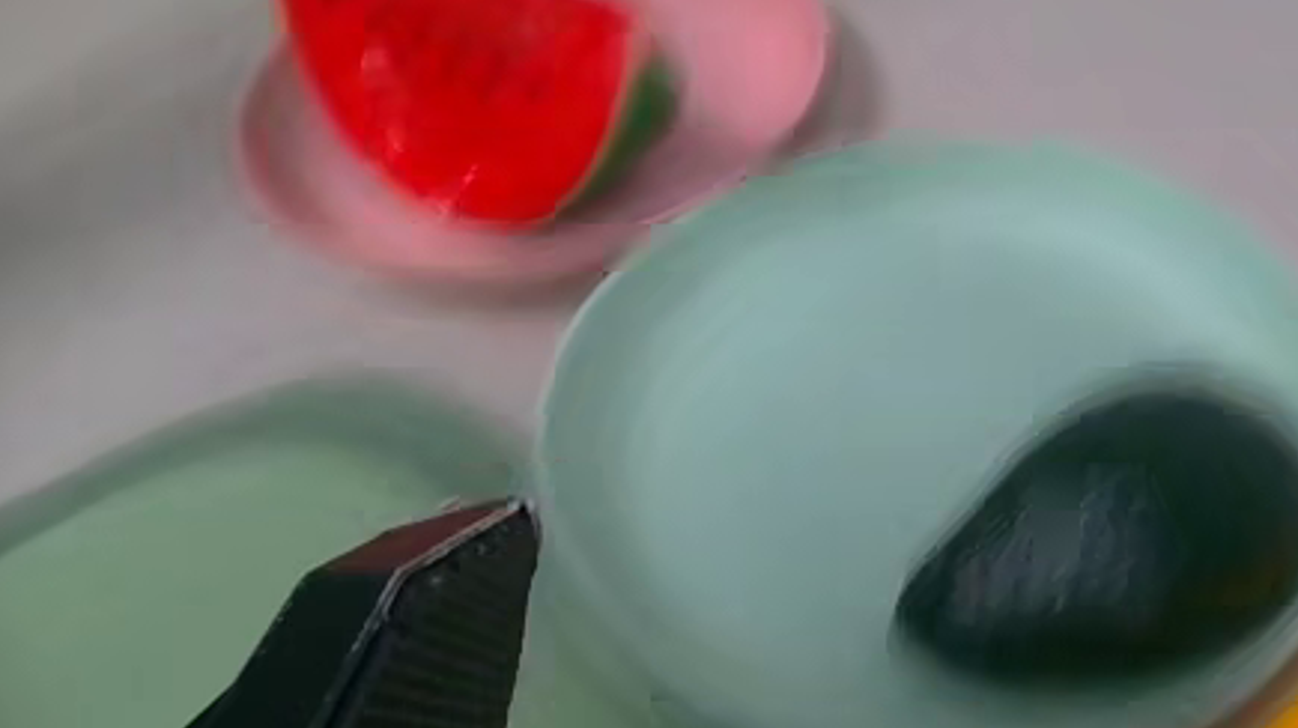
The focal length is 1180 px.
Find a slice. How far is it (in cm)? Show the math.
Location: (493, 88)
Endpoints: (287, 22), (645, 146)
Size in the image = sqrt((645 - 287)^2 + (146 - 22)^2) = 379 px
Real size ≈ 11.5 cm
Distance = focal length * real size / size in the image = 1180 * 11.5 / 379 = 35.8 cm
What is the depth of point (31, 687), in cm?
26.8
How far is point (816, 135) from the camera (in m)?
0.39
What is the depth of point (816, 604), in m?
0.27
